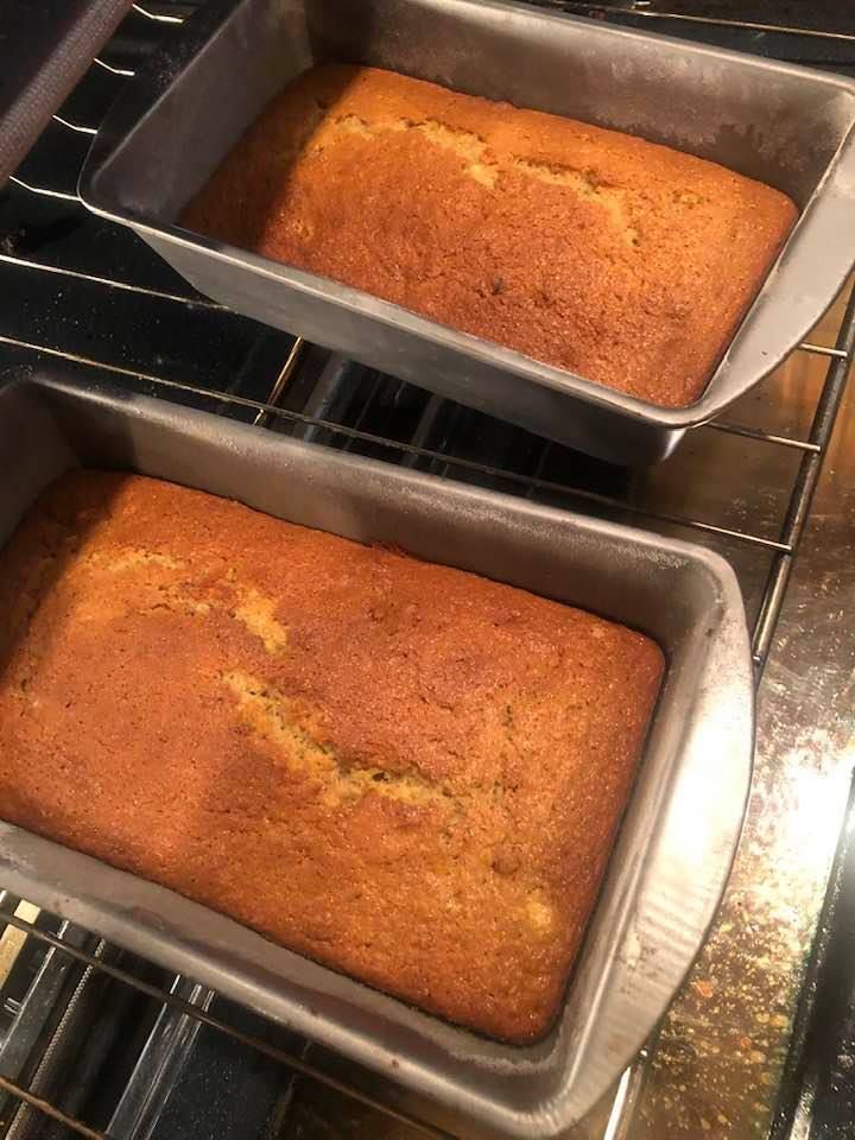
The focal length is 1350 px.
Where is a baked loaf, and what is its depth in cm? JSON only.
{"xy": [505, 222], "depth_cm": 49.3}
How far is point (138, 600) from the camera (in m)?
0.454
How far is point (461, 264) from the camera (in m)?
0.490
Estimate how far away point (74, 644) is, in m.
0.451
